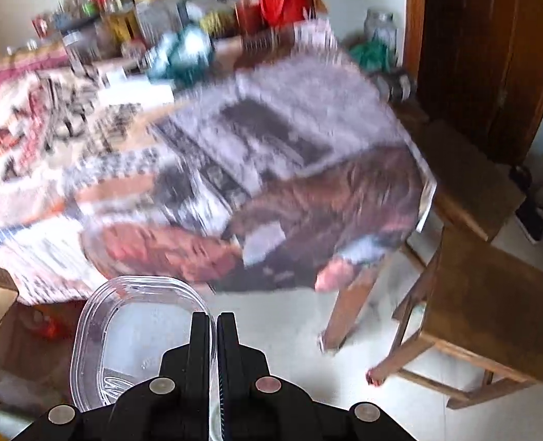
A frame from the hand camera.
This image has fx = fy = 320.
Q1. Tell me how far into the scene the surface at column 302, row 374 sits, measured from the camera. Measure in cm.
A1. Around 86.3 cm.

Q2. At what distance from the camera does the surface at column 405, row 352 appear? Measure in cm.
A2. It's about 59.0 cm away.

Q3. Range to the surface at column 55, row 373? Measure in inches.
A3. 32.5 in or so.

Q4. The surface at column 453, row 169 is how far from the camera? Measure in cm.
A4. Roughly 70.8 cm from the viewpoint.

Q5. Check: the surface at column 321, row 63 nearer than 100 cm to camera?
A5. yes

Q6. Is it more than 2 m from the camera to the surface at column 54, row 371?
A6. no

